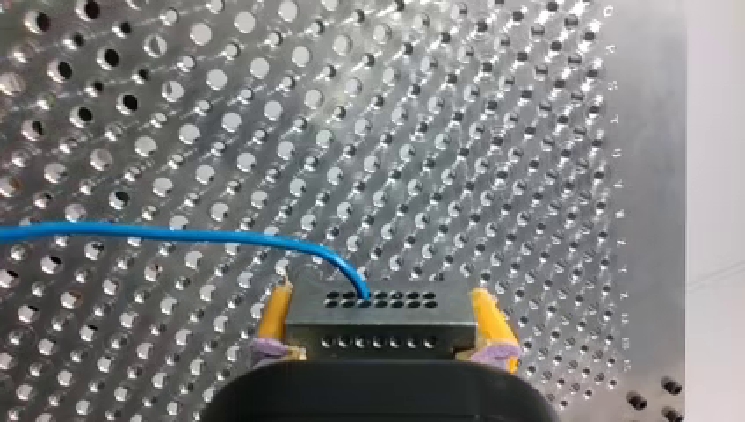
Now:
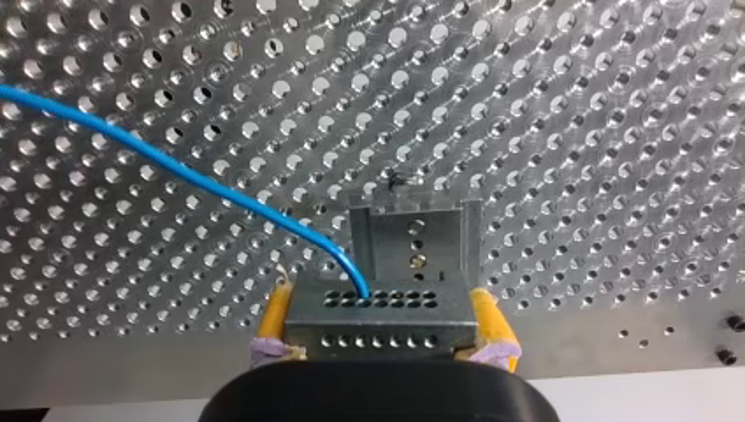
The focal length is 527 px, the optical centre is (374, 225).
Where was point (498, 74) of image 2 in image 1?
[378, 272]
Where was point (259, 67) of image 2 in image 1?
[159, 324]
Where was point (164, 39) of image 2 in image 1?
[58, 327]
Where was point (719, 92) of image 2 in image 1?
[558, 236]
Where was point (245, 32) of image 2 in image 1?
[139, 300]
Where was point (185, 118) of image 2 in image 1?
[93, 389]
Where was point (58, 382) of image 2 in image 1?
out of view
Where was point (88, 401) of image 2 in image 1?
out of view
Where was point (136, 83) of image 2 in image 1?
[36, 372]
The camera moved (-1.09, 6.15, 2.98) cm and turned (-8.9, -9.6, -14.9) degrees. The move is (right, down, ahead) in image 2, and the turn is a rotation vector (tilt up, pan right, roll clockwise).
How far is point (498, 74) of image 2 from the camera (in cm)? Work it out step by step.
In image 1: (378, 272)
Lens distortion: small
Corrected for the turn = (378, 272) rotated by (8.9, 9.6, 14.9) degrees = (465, 202)
Disparity in y = 202 - 74 = 128 px
Pixels from centre = 202 - 225 = -23 px
Depth = (focal length * move down - pixels from centre * move ahead) / disparity = (527 * 6.15 - (-23) * 2.98) / 128 = (3241.05 - (-68.54)) / 128 = 3309.59 / 128 = 25.9 cm
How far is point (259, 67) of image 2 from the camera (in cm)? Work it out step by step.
In image 1: (159, 324)
Lens distortion: small
Corrected for the turn = (159, 324) rotated by (8.9, 9.6, 14.9) degrees = (250, 195)
Disparity in y = 195 - 67 = 128 px
Pixels from centre = 195 - 225 = -30 px
Depth = (focal length * move down - pixels from centre * move ahead) / disparity = (527 * 6.15 - (-30) * 2.98) / 128 = (3241.05 - (-89.4)) / 128 = 3330.45 / 128 = 26.0 cm
